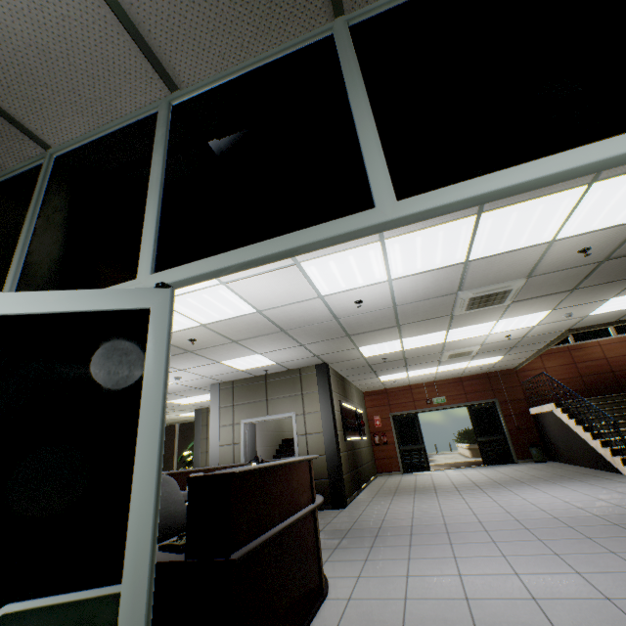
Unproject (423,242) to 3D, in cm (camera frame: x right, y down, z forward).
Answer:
(126, -81, 358)

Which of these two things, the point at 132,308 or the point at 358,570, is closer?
the point at 132,308

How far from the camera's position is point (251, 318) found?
502cm

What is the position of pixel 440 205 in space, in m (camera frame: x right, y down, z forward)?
(0.44, -0.37, 1.07)

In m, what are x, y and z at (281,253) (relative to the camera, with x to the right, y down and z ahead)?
(-0.12, -0.23, 1.23)

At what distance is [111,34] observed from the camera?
158cm

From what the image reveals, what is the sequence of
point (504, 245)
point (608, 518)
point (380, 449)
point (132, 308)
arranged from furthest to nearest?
point (380, 449) > point (608, 518) > point (504, 245) > point (132, 308)

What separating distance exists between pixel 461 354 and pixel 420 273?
5557 mm

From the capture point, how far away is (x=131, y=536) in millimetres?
987

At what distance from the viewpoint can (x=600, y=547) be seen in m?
3.29

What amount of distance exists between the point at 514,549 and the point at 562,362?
1105 centimetres

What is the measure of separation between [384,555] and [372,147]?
447cm

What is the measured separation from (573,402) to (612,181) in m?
7.93

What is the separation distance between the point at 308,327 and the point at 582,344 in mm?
12048

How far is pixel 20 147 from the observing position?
6.73 feet

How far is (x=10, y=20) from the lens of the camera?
149 cm

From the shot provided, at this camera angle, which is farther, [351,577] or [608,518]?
[608,518]

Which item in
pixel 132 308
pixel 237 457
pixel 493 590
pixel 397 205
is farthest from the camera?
pixel 237 457

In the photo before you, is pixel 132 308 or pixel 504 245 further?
pixel 504 245

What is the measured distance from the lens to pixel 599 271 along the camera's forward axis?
4844mm

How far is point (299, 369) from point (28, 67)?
24.1ft

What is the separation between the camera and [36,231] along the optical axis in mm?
1838

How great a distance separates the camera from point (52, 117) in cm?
191
